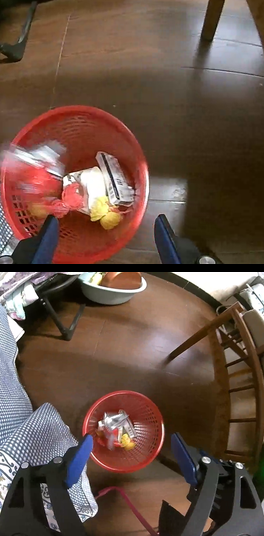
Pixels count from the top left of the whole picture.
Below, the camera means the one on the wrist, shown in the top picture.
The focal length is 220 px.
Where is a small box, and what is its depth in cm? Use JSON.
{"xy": [115, 179], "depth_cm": 37.6}
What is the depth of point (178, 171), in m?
0.418
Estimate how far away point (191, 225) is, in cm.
39.8
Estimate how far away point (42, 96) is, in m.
0.505
